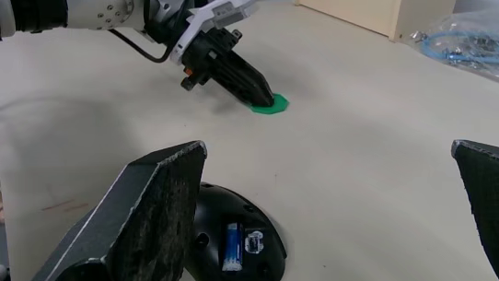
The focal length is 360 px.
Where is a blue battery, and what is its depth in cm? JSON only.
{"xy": [235, 244], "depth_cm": 22.2}
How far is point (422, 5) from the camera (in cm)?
63.6
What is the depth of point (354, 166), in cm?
32.8
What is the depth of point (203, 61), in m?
0.38
